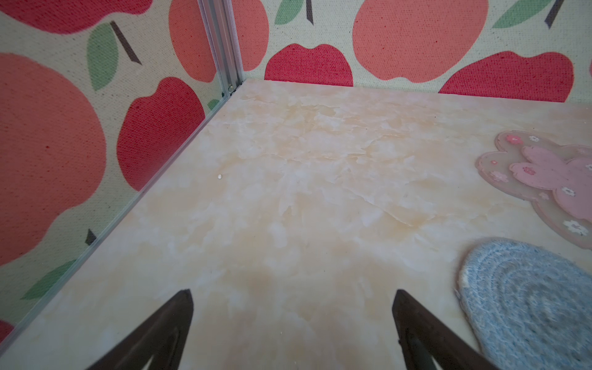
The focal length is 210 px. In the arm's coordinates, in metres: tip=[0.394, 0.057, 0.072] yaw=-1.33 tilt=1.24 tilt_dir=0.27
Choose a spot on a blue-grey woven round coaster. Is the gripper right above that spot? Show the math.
Blue-grey woven round coaster: at (525, 293)
Spot straight below the gripper: (296, 330)
Error right in the image ≈ 0.163 m
Error up in the image ≈ 0.019 m
Image right, in the arm's axes = (cos(yaw), sin(yaw)) = (cos(-1.33), sin(-1.33)) = (0.238, -0.971)
Image up, in the arm's axes = (-sin(yaw), cos(yaw)) = (0.971, 0.238)
Move = error right · image right + error up · image up = 0.163 · (0.238, -0.971) + 0.019 · (0.971, 0.238) = (0.057, -0.154) m
Goal = tip + move = (0.394, 0.057) + (0.057, -0.154) = (0.451, -0.097) m
Length of the move = √(0.057² + (-0.154)²) = 0.164 m
Lined up (within 0.02 m)? 0.164 ≥ 0.02, so no
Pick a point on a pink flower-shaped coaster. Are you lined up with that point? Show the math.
Pink flower-shaped coaster: at (533, 172)
Spot straight below the gripper: (296, 330)
Error right in the image ≈ 0.255 m
Error up in the image ≈ 0.127 m
Image right, in the arm's axes = (cos(yaw), sin(yaw)) = (cos(-1.33), sin(-1.33)) = (0.238, -0.971)
Image up, in the arm's axes = (-sin(yaw), cos(yaw)) = (0.971, 0.238)
Move = error right · image right + error up · image up = 0.255 · (0.238, -0.971) + 0.127 · (0.971, 0.238) = (0.184, -0.217) m
Goal = tip + move = (0.394, 0.057) + (0.184, -0.217) = (0.578, -0.160) m
Length of the move = √(0.184² + (-0.217)²) = 0.285 m
Lined up (within 0.02 m)? 0.285 ≥ 0.02, so no
